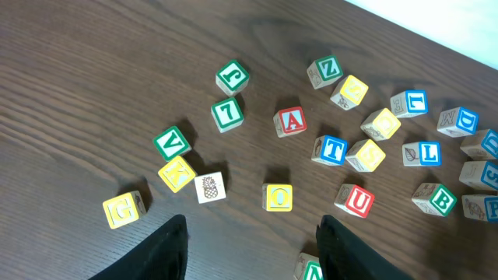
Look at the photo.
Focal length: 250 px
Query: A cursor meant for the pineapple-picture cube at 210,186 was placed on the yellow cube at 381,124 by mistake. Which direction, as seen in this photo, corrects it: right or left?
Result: left
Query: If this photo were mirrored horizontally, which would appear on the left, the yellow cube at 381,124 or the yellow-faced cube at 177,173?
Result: the yellow cube
